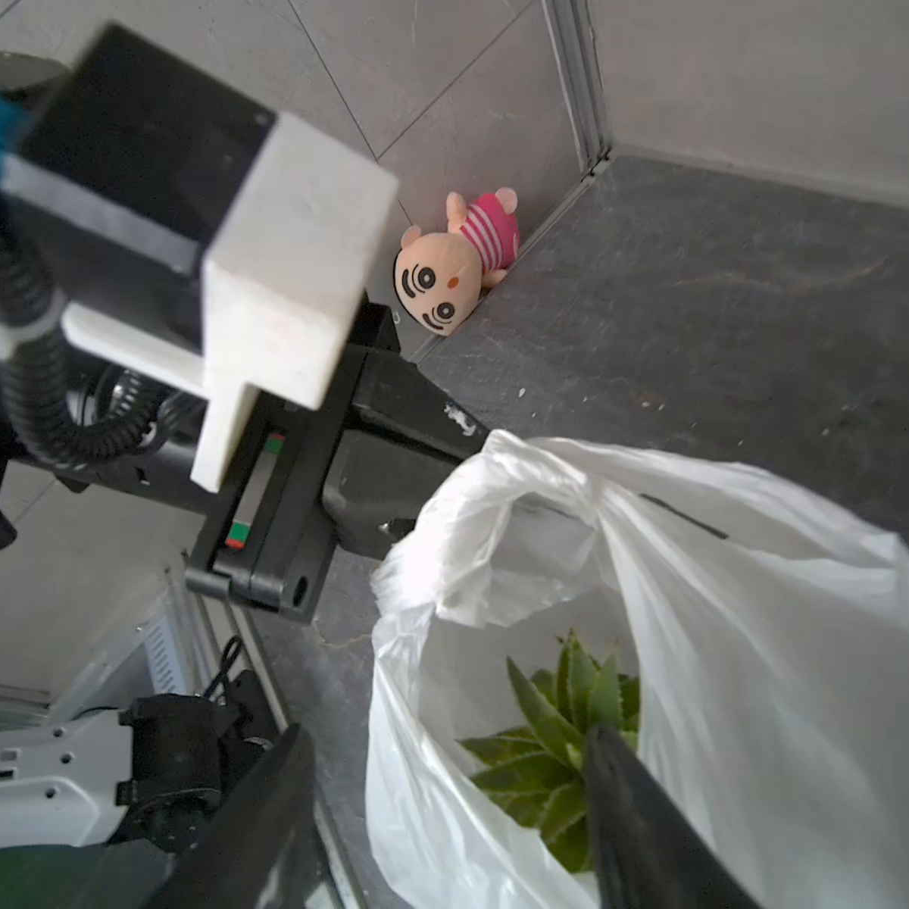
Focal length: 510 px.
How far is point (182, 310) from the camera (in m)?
0.07
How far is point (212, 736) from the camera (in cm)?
39.9
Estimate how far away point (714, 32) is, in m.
0.50
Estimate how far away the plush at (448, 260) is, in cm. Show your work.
True size ≈ 19.1 cm
Edges: (405, 308), (512, 190)
Apparent size = √((512 - 405)² + (308 - 190)²) = 159 px
Distance = focal length · true size / apparent size = 510 · 19.1 / 159 = 61.3 cm
